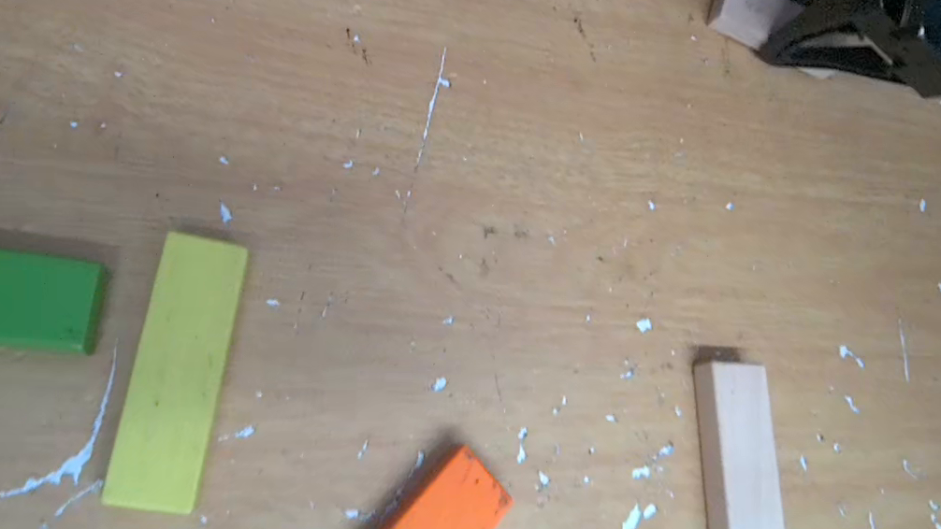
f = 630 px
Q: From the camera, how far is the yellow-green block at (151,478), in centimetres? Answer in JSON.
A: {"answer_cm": 20.9}
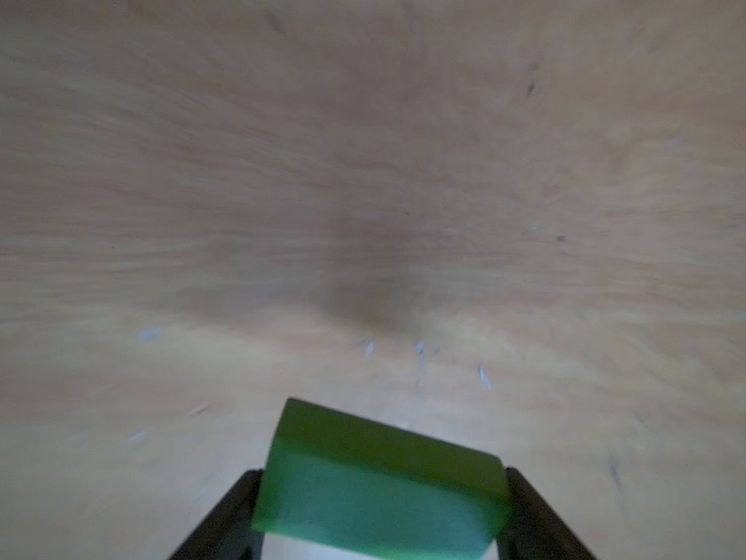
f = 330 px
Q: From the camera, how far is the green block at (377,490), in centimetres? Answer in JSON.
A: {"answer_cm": 7.6}
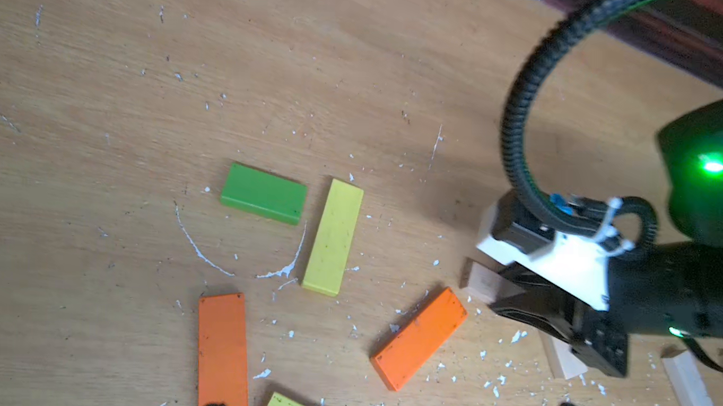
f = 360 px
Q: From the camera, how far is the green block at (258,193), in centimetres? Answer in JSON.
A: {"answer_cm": 27.5}
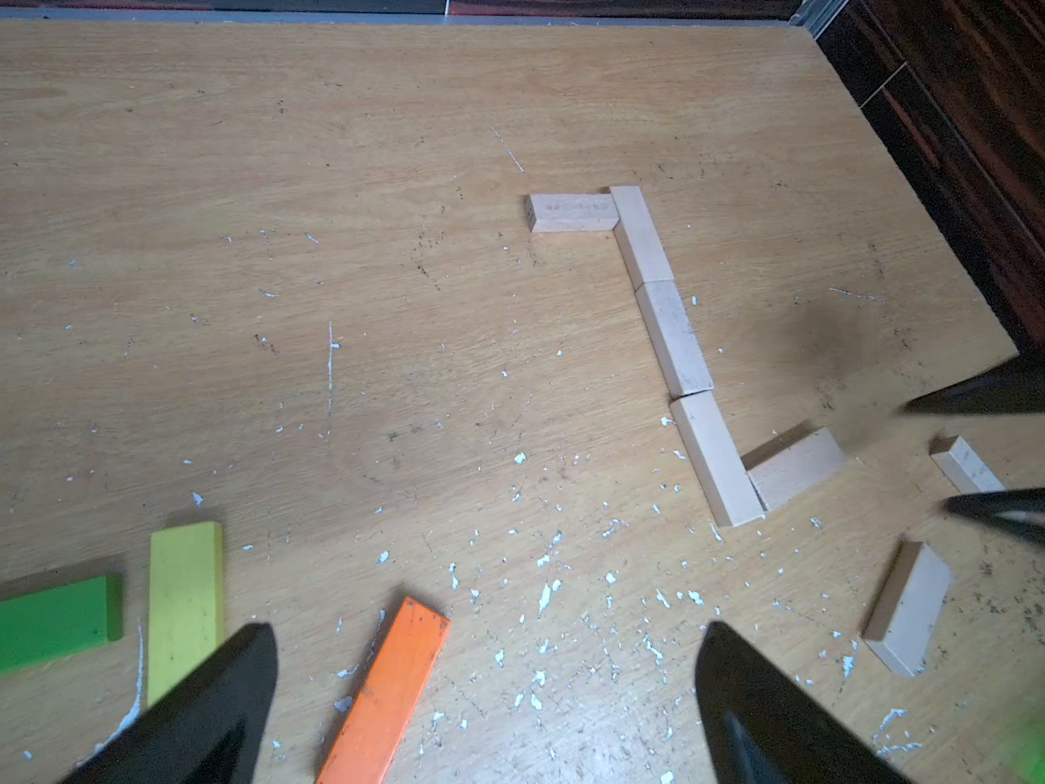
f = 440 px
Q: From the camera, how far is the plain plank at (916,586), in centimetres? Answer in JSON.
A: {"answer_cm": 31.6}
